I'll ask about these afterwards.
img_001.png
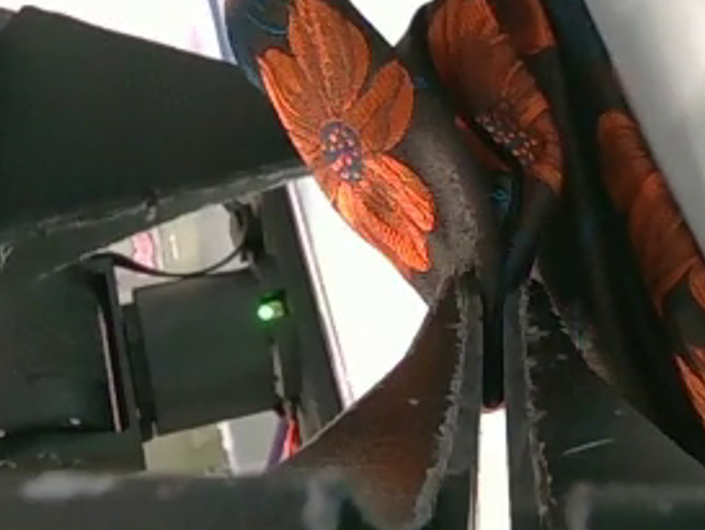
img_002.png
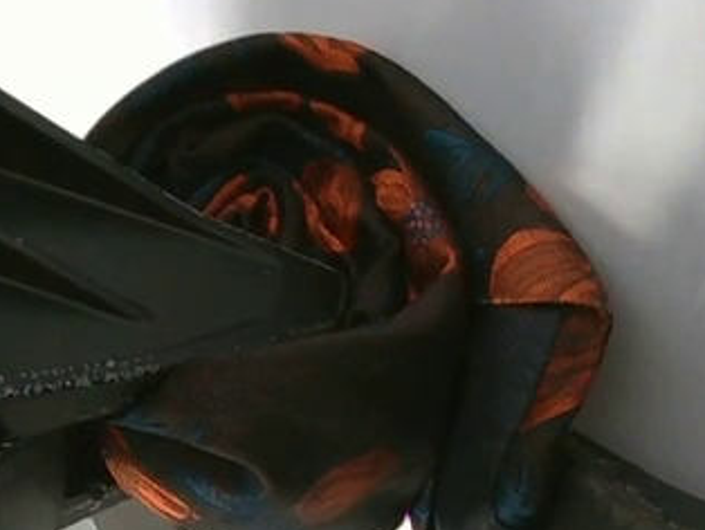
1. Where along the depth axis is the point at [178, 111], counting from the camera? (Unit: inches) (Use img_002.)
5.6 in
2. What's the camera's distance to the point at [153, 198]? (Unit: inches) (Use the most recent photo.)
5.7 in
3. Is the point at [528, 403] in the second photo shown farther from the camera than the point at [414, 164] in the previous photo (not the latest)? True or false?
false
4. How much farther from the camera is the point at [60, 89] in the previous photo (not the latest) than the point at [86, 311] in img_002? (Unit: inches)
2.7 in
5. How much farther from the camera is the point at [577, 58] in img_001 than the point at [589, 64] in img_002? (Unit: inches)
1.4 in
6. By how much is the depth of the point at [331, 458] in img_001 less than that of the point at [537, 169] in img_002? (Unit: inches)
1.9 in
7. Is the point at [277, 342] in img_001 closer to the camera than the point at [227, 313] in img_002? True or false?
false
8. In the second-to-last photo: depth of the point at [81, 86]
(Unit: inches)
7.8 in
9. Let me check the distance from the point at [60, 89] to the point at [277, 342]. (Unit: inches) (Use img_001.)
9.8 in
